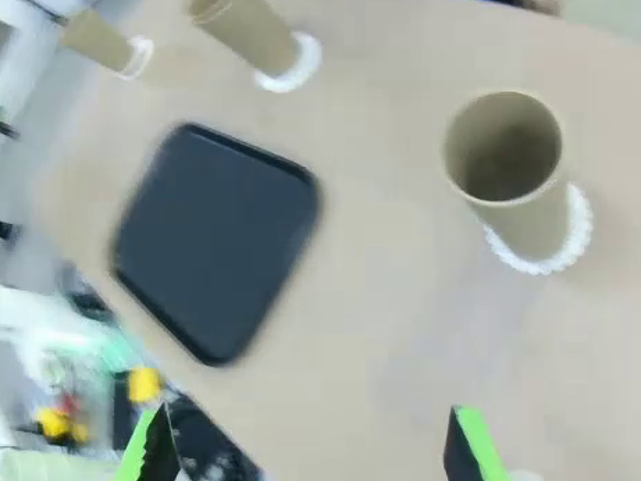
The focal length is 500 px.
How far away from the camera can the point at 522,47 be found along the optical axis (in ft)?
1.618

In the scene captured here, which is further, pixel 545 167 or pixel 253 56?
pixel 253 56

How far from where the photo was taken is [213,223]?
65.0 cm

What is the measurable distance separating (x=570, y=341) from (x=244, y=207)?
40.9cm

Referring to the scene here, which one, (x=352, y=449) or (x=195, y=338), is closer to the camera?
(x=352, y=449)

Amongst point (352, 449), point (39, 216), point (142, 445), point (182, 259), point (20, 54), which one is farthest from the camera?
point (20, 54)

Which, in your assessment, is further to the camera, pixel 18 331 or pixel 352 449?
pixel 18 331

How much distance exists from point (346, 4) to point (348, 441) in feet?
1.817

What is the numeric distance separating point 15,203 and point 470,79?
3345mm

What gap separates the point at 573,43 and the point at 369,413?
43.7 centimetres

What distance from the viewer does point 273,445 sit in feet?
1.661

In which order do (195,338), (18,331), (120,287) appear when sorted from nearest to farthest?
(195,338) → (120,287) → (18,331)

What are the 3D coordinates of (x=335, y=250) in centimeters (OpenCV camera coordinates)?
(1.6, 1.1, 54.0)

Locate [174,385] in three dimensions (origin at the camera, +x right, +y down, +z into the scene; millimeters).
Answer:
(-245, 242, 800)

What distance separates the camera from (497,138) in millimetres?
362

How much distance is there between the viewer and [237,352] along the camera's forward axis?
55.6 cm

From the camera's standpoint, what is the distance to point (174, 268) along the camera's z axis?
26.19 inches

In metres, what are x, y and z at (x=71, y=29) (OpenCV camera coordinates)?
(-0.437, -0.385, 0.774)

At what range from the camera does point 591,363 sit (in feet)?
1.226

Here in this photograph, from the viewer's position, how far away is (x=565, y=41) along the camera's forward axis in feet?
1.538

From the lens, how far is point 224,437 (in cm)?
70.6

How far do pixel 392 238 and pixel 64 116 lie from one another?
10.227 ft

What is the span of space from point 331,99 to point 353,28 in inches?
4.40
